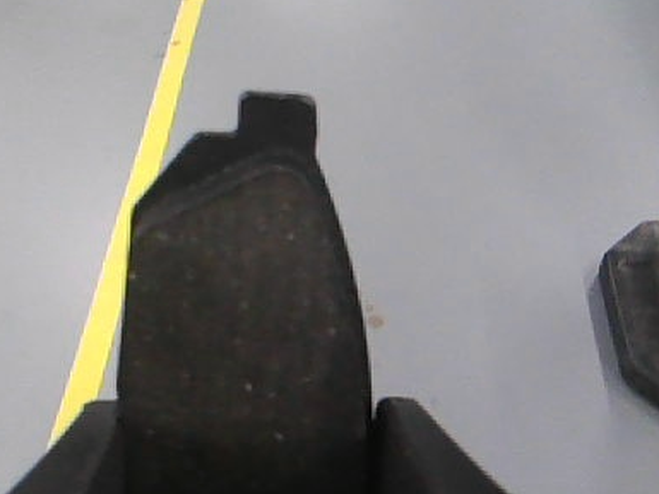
Operator: the spot at pixel 534,81 further from lens than the spot at pixel 23,223
[A] No
[B] Yes
Robot: [B] Yes
Operator: Now determine: the spot at pixel 478,84 or the spot at pixel 473,231, which is farther from the camera?
[A] the spot at pixel 478,84
[B] the spot at pixel 473,231
Robot: [A] the spot at pixel 478,84
Operator: Give the depth of the spot at pixel 182,325 relative to the camera.
[A] 101 mm
[B] 60 mm
[C] 170 mm
[D] 36 mm
Robot: [A] 101 mm
Operator: depth of the spot at pixel 266,376
[A] 101 mm
[B] 184 mm
Robot: [A] 101 mm
Operator: depth from camera for the spot at pixel 0,443
[A] 1192 mm
[B] 820 mm
[C] 565 mm
[D] 1732 mm
Robot: [A] 1192 mm
